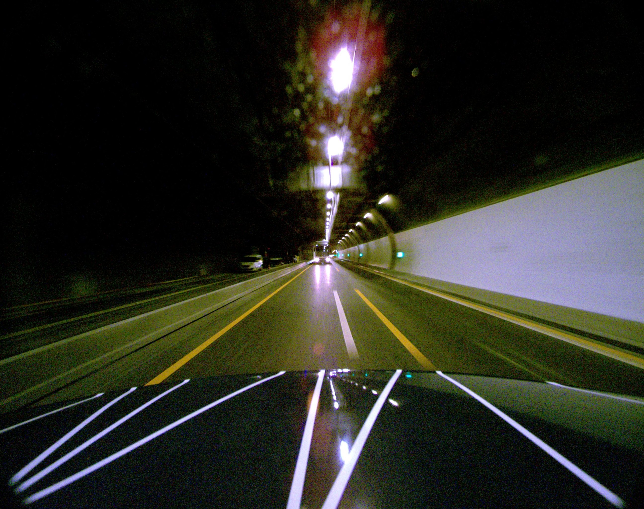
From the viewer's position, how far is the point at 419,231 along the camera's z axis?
13.9m

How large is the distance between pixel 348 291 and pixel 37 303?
11.9m

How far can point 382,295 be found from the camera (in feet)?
29.6

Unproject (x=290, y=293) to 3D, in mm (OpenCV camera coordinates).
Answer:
(-1507, 1631, 10242)

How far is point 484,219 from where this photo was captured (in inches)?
325

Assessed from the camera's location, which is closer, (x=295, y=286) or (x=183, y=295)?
(x=183, y=295)

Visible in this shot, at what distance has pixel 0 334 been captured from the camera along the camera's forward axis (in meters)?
5.52

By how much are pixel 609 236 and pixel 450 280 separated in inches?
229

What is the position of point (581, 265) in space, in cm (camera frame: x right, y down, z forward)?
(602, 19, 527)

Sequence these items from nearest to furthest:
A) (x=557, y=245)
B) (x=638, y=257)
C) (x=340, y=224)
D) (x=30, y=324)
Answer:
(x=638, y=257), (x=557, y=245), (x=30, y=324), (x=340, y=224)

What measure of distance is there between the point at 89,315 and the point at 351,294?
8900 mm

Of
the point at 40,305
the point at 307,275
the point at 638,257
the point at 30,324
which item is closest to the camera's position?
the point at 638,257

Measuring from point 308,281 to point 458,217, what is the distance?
29.1 ft

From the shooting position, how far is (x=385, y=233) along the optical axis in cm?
2101

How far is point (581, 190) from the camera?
16.7 feet

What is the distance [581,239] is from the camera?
5273 millimetres

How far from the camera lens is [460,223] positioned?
32.0 feet

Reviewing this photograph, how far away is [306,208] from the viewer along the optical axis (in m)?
31.5

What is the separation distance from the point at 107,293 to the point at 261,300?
8563 millimetres

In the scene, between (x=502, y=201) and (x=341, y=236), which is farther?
(x=341, y=236)

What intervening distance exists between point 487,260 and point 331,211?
74.6ft

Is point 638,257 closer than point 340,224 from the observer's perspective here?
Yes

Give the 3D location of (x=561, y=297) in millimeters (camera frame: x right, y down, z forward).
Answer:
(5874, 990, 5567)
